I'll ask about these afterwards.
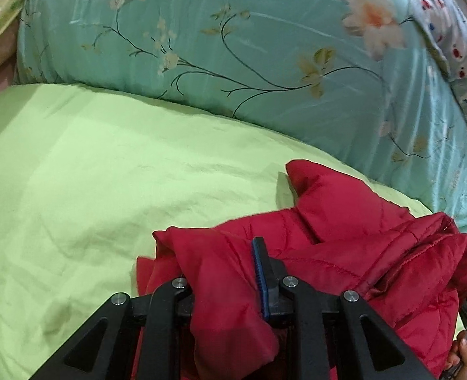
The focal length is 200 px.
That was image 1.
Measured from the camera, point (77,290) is 12 cm away.
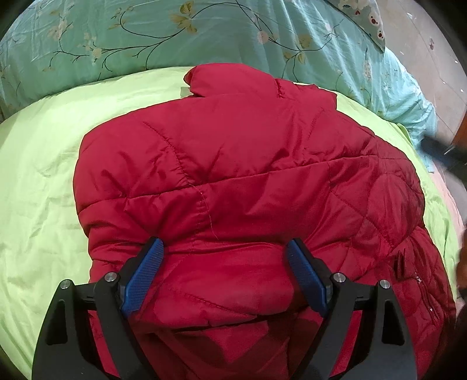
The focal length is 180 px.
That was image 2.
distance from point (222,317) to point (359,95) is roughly 68 cm
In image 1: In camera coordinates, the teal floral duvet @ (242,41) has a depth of 19 cm.
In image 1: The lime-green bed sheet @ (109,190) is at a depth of 18 cm.
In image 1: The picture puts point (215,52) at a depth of 20 cm.
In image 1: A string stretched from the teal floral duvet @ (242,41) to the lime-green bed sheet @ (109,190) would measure 21 cm.
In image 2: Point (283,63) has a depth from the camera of 32 cm.
